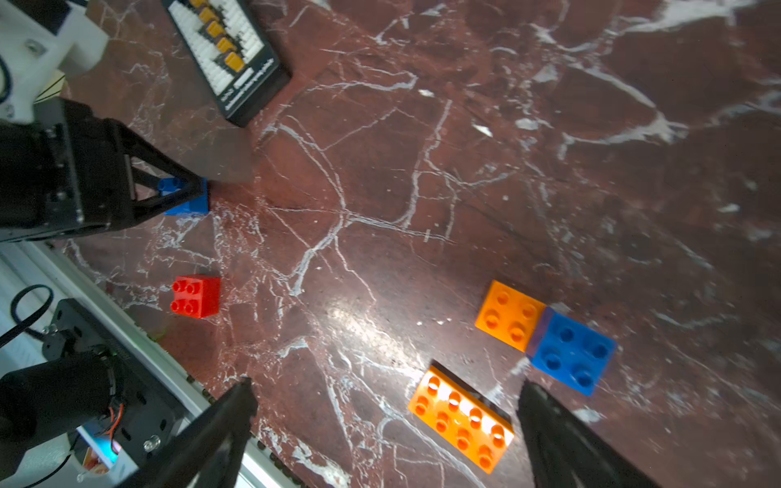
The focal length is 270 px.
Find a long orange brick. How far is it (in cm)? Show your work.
Location: (462, 421)
Edges: (444, 438), (477, 398)
Size in pixels = sqrt((477 - 444)^2 + (438 - 398)^2) = 52 px
Real size: about 3.4 cm
Depth = focal length * real size / size in pixels = 270 * 3.4 / 52 = 17.7 cm
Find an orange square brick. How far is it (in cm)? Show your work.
Location: (509, 314)
Edges: (497, 339), (520, 292)
Size in pixels = sqrt((520 - 497)^2 + (339 - 292)^2) = 52 px
Real size: about 3.2 cm
Depth = focal length * real size / size in pixels = 270 * 3.2 / 52 = 16.6 cm
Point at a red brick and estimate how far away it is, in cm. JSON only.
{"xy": [196, 295], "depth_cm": 23.9}
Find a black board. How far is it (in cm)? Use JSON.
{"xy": [230, 55], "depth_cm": 23.3}
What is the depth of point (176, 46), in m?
0.278
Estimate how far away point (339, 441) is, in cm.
21.9
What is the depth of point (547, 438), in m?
0.080
